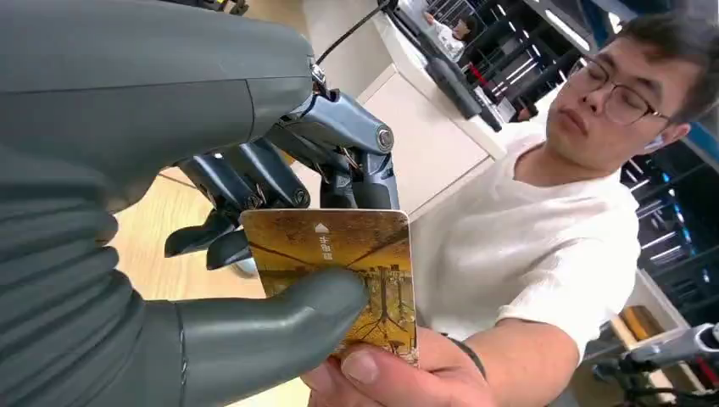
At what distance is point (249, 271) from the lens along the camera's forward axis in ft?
1.099

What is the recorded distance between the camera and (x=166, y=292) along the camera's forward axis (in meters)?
0.268

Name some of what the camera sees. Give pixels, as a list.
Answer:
- golden card [360,242]
